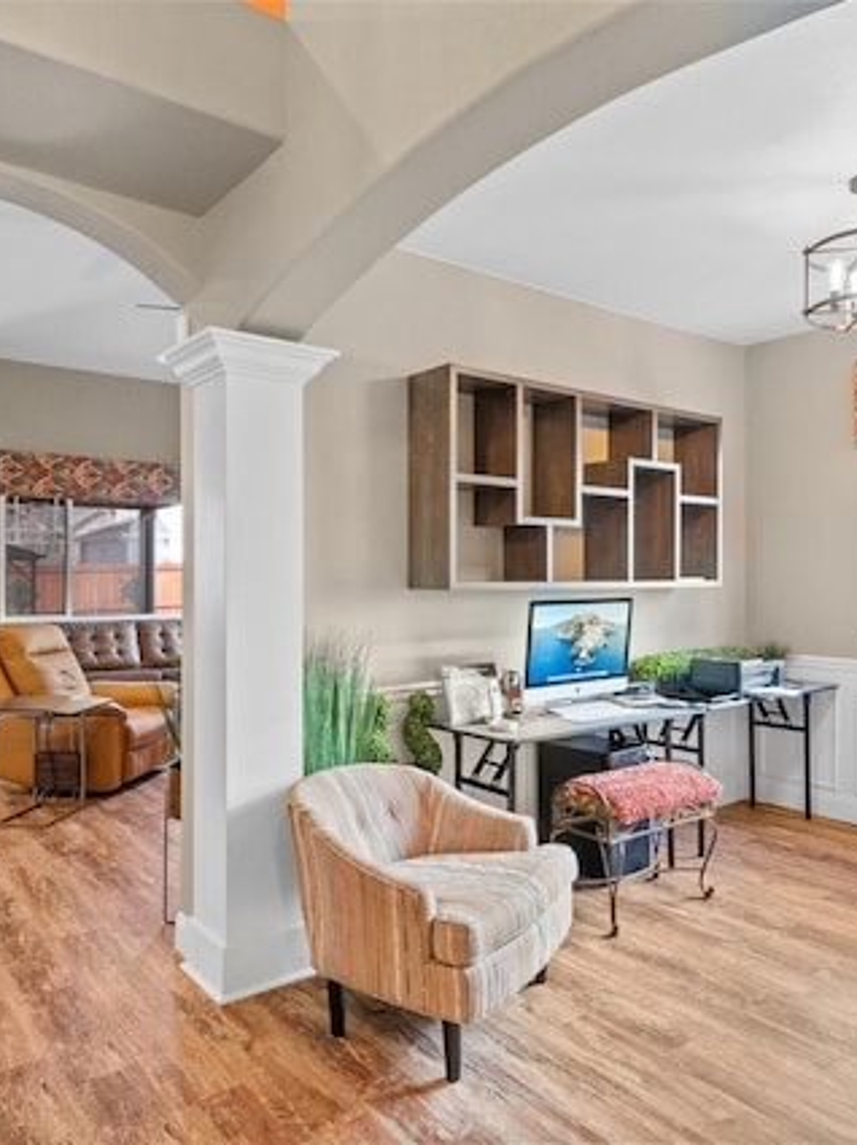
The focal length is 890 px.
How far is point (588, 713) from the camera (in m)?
3.877
